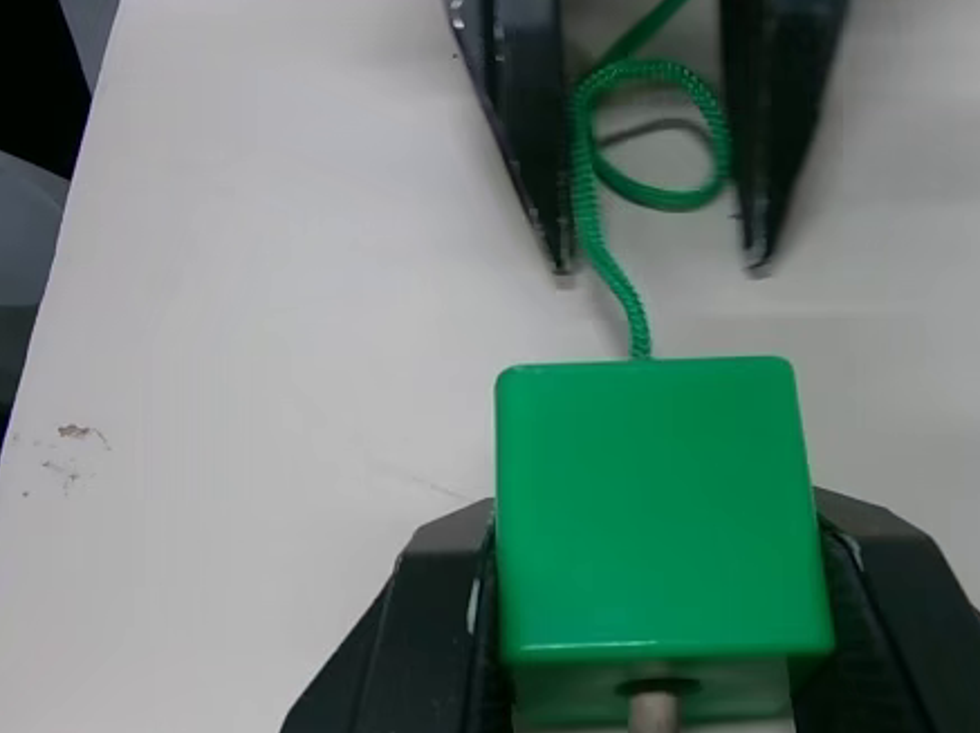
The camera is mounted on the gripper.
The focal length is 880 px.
the green block located at (658,541) grip opening = 0.028 meters
sensor-to-green block located at (658,541) distance = 0.076 meters
